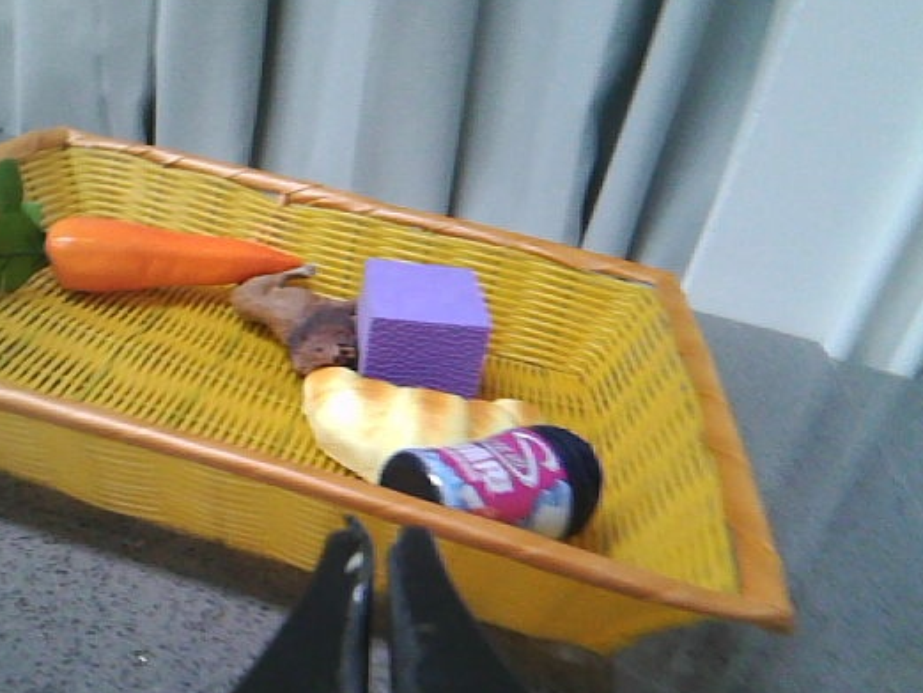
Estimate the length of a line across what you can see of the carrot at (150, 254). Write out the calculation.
Actual size: about 13.3 cm
Endpoints: (46, 254), (291, 254)
Size in pixels = 291 - 46 = 245 px
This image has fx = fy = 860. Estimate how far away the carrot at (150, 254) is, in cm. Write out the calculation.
Depth = focal length * actual size / size in pixels = 860 * 13.3 / 245 = 46.7 cm
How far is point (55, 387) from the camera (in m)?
0.40
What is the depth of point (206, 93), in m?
0.66
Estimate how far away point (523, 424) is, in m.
0.39
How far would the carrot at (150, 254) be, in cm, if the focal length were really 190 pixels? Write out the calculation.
Depth = focal length * actual size / size in pixels = 190 * 13.3 / 245 = 10.3 cm
